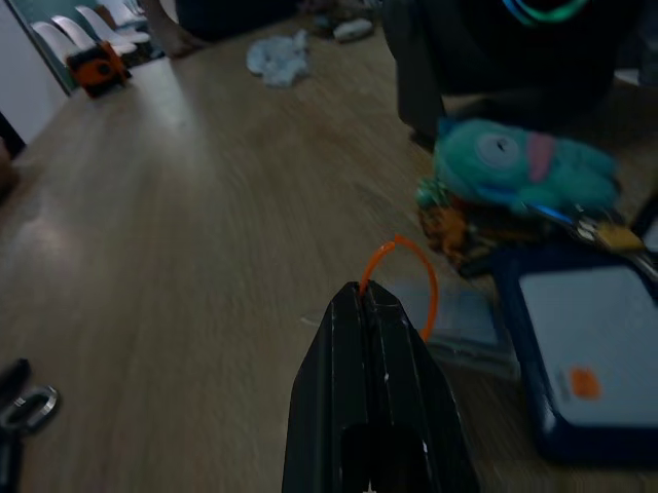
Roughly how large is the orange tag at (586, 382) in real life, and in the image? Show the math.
Real span ~ 1.1 cm
Edges: (586, 368), (586, 399)
Apparent span = 399 - 368 = 31 px
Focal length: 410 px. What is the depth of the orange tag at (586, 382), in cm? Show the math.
Distance from the camera = focal length * real span / apparent span = 410 * 1.1 / 31 = 14.5 cm
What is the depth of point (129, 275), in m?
0.294
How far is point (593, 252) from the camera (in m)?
0.189
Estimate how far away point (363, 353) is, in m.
0.078
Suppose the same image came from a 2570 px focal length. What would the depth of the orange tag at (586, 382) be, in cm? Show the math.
Distance from the camera = focal length * real span / apparent span = 2570 * 1.1 / 31 = 91.2 cm
